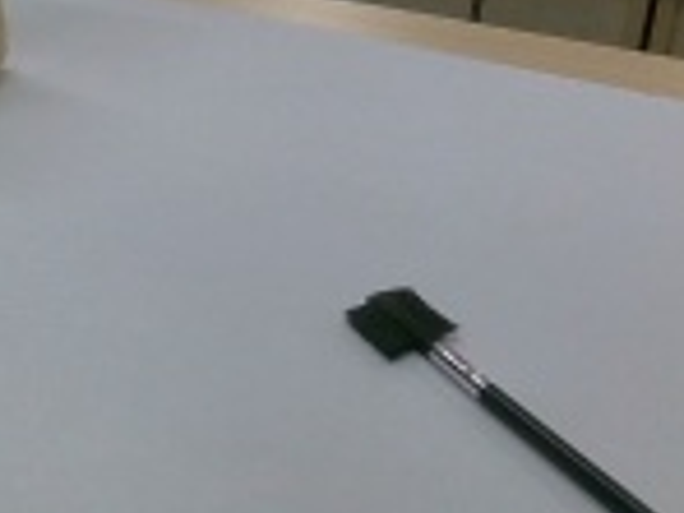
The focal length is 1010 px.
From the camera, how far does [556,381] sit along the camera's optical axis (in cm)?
28.8

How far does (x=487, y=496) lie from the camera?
250 mm

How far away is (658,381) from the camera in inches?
11.47

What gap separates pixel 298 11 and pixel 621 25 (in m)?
1.056

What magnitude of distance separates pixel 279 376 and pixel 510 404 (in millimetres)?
60

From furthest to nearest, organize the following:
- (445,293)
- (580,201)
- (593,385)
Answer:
(580,201) → (445,293) → (593,385)

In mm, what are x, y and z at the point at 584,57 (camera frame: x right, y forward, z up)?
(122, 541, 103)

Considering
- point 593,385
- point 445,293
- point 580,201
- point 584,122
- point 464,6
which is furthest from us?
point 464,6

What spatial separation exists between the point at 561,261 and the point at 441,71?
0.512ft

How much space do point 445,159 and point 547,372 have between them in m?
0.125

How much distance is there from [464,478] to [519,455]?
17 mm

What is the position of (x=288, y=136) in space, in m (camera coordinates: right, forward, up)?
(-0.022, 0.404, 0.048)

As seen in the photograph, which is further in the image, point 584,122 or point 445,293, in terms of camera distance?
point 584,122

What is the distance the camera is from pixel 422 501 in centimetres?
24.7

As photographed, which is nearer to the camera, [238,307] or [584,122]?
[238,307]

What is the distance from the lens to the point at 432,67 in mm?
471

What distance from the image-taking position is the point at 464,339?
30.1 cm

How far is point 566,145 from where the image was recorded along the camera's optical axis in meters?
0.410

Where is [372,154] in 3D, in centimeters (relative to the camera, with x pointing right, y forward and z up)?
(1.0, 39.5, 4.0)

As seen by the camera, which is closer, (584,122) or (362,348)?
(362,348)

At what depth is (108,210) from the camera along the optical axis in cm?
34.8

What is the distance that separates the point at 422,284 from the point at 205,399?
0.281ft

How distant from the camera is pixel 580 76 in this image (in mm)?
520
